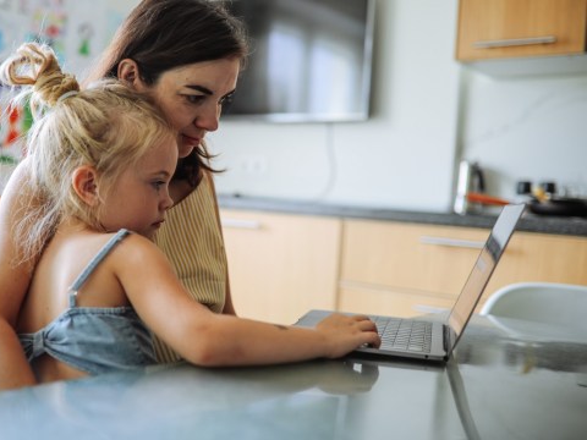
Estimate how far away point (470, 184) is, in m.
3.222
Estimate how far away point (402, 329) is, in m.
1.082
